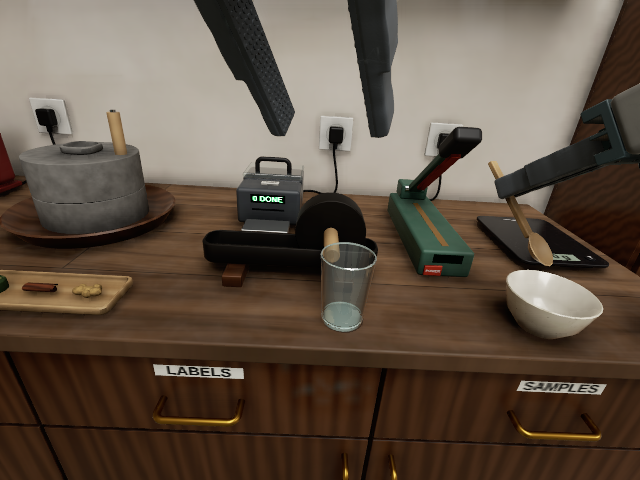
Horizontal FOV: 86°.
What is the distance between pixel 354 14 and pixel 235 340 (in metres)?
0.371

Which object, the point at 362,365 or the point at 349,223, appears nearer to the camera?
the point at 362,365

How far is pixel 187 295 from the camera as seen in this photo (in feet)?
1.631

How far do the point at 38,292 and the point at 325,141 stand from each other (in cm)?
66.3

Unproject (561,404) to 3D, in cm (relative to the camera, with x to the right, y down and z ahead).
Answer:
(34.7, 23.6, 49.0)

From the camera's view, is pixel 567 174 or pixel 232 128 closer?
pixel 567 174

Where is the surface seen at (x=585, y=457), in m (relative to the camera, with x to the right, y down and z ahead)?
(0.424, 0.347, 0.545)

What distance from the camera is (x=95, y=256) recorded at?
0.578 metres

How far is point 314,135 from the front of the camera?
2.908 feet

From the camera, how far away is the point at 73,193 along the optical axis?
0.591 metres

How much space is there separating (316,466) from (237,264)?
0.354m

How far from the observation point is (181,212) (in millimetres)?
768

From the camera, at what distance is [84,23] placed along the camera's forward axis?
2.550ft

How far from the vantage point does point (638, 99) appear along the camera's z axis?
0.797ft

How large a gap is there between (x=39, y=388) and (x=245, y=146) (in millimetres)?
650

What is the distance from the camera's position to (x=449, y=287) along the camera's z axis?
1.827 feet

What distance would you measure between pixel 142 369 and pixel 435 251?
1.538 ft

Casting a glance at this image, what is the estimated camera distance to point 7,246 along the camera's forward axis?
591mm

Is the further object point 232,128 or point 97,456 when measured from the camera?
point 232,128

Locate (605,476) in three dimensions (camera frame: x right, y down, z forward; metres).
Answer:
(0.475, 0.393, 0.568)

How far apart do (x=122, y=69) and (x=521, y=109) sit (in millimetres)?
984

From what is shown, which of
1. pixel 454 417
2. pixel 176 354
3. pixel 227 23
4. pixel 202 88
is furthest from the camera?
pixel 202 88

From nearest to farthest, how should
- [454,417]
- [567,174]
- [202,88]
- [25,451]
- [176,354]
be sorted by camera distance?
[567,174]
[176,354]
[454,417]
[25,451]
[202,88]
